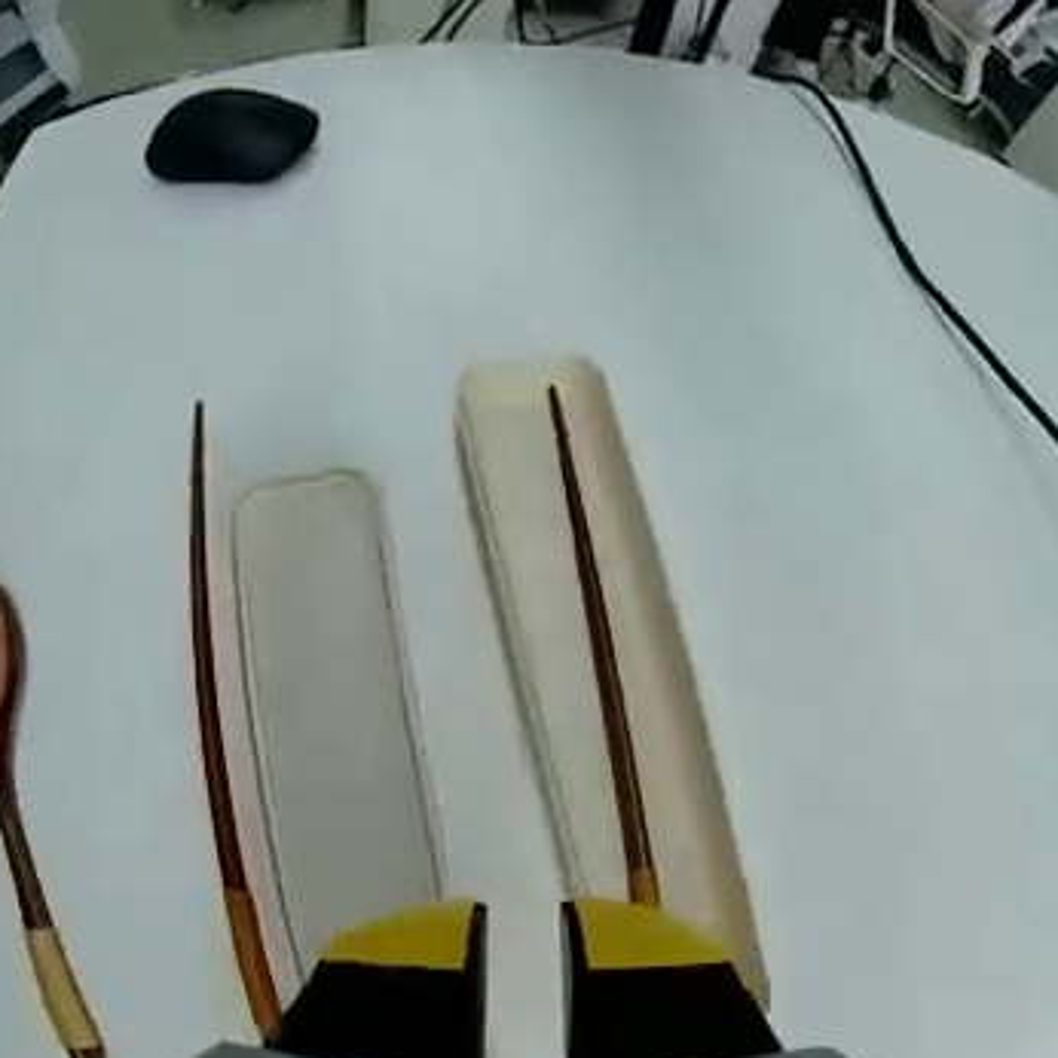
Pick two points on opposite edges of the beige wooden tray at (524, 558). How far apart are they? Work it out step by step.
Physical size ≈ 5.4 cm
Opposite edges: (522, 710), (689, 669)
Size in pixels = √((689 - 522)² + (710 - 669)²) = 172 px
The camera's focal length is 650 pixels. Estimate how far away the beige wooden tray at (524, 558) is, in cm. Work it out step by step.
Distance from the camera = focal length × physical size / size in pixels = 650 × 5.4 / 172 = 20.4 cm
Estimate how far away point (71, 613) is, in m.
0.196
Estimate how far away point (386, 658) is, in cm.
20.5
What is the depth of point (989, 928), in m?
0.202
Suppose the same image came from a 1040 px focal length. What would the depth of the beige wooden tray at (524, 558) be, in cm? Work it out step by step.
Distance from the camera = focal length × physical size / size in pixels = 1040 × 5.4 / 172 = 32.7 cm
